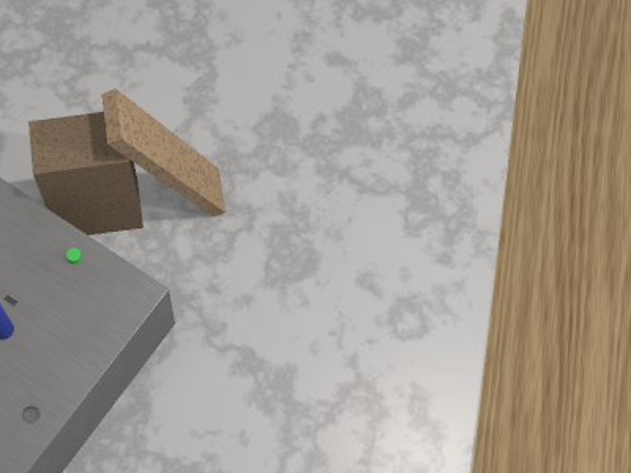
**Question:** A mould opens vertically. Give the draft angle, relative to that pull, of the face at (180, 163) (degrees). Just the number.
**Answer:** 26

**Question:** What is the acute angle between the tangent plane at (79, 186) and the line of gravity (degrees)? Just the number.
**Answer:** 0

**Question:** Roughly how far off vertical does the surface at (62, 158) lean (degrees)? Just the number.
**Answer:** 90

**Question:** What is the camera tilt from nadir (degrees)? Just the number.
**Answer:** 24

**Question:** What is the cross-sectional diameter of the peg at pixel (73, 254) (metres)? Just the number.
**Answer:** 0.01

